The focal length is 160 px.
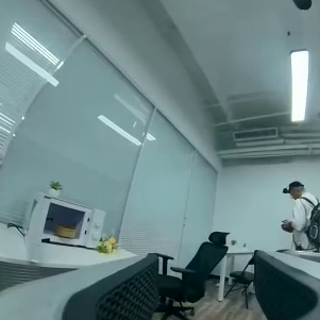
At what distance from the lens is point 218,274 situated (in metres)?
2.578

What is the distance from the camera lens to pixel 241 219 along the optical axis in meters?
2.707

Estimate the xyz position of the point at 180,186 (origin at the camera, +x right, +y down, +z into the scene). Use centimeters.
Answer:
(28.1, 38.0, 227.3)

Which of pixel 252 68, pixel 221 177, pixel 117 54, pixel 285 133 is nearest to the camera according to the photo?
pixel 117 54

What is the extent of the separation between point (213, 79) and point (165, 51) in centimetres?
88.0

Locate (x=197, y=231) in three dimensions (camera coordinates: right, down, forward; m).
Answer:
(0.591, 1.214, 2.513)

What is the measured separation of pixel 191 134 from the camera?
2.605m

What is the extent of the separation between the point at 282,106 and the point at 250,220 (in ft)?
7.531

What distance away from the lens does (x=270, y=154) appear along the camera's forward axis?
105.18 inches

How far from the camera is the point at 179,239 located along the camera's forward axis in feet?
6.949

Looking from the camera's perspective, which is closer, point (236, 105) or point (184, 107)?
point (184, 107)

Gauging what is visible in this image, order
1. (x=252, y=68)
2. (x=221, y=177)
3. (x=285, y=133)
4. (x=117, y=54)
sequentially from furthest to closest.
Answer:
(x=221, y=177) > (x=285, y=133) > (x=252, y=68) > (x=117, y=54)

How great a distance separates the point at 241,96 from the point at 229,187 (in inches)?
74.20

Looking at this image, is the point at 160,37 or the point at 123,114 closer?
the point at 123,114

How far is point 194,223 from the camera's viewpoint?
2456 mm

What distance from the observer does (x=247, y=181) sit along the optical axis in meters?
2.999

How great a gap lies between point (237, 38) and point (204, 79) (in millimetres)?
978

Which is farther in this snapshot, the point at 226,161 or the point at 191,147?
the point at 226,161

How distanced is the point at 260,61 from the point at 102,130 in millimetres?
2265

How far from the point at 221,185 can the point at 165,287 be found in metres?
2.559

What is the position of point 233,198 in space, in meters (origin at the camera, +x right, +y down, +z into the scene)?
(1.490, 0.793, 3.004)

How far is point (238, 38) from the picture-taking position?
170.0 centimetres

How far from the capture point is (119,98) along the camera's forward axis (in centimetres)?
160.9
